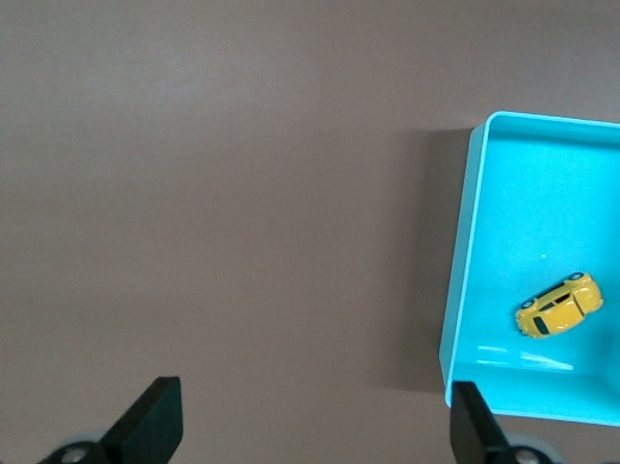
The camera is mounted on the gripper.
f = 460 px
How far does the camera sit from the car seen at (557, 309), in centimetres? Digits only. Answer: 54.5
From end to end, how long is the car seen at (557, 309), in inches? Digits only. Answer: 4.1
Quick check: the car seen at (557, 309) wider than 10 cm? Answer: No
